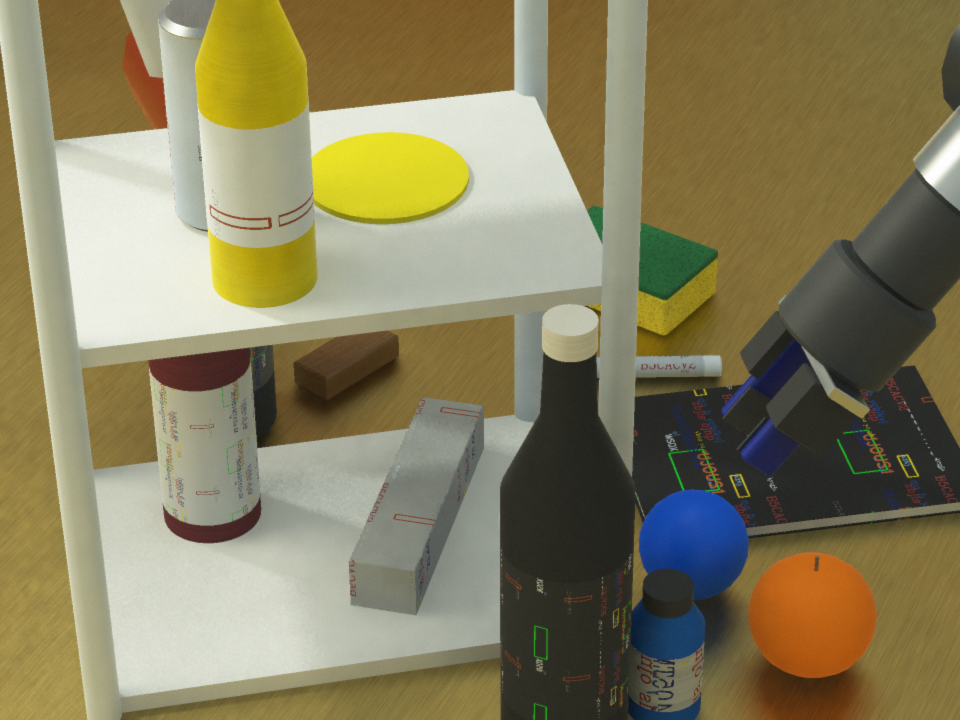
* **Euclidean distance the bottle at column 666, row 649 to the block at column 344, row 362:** 0.41 metres.
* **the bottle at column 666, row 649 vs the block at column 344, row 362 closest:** The bottle.
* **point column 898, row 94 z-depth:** 2.19 metres.
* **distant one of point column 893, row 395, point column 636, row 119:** Point column 893, row 395.
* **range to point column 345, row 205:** 1.54 metres.
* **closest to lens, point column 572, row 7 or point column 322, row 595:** Point column 322, row 595.
